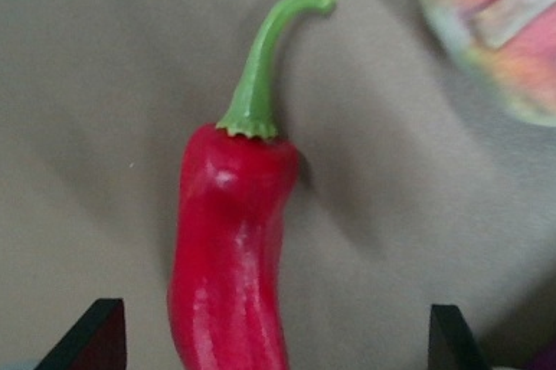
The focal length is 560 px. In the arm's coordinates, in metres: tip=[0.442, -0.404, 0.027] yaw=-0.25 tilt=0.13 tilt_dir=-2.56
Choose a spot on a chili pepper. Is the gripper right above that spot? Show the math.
Chili pepper: at (232, 311)
Going straight down, the gripper lands at: (277, 339)
Error right in the picture ≈ -0.012 m
Error up in the picture ≈ 0.011 m
Picture right, in the arm's axes = (cos(yaw), sin(yaw)) = (cos(-0.25), sin(-0.25)) = (0.969, -0.247)
Picture up, in the arm's axes = (-sin(yaw), cos(yaw)) = (0.247, 0.969)
Move = error right * picture right + error up * picture up = -0.012 * (0.969, -0.247) + 0.011 * (0.247, 0.969) = (-0.009, 0.014) m
Target = tip + move = (0.442, -0.404) + (-0.009, 0.014) = (0.433, -0.390) m
Length of the move = sqrt((-0.009)^2 + 0.014^2) = 0.017 m
Lined up (within 0.02 m)? 0.017 < 0.02, so yes
